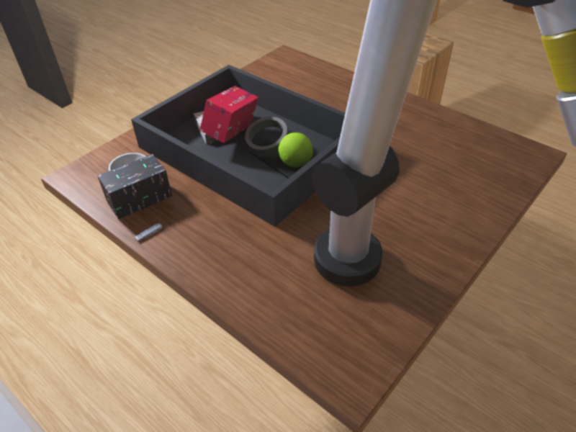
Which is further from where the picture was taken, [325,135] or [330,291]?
[325,135]

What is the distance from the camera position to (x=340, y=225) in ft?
2.589

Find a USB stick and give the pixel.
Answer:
[148,232]

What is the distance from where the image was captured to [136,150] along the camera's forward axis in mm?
1129

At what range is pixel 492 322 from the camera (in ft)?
5.783

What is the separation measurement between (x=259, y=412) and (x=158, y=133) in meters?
0.937

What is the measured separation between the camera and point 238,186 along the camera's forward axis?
954 mm

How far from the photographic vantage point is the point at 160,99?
2834 millimetres

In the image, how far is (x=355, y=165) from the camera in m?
0.693

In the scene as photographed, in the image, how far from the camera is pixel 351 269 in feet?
2.729

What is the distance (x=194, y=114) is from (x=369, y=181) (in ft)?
1.981

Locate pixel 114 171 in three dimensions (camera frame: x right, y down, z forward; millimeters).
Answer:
(-331, -86, 973)

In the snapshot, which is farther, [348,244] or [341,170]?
[348,244]

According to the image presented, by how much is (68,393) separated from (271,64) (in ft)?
3.910

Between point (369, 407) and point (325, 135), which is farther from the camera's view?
point (325, 135)

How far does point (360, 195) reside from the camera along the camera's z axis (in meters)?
0.701

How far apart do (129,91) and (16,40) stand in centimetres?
61.0

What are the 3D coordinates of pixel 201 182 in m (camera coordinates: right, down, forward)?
(-0.178, -0.069, 1.041)
